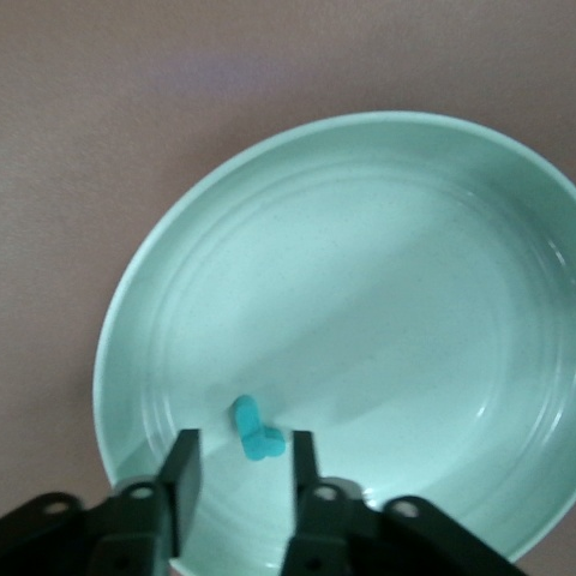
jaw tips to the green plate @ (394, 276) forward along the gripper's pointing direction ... 1 inch.
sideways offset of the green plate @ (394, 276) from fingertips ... 2 inches right.
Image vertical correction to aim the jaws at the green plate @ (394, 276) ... Up.
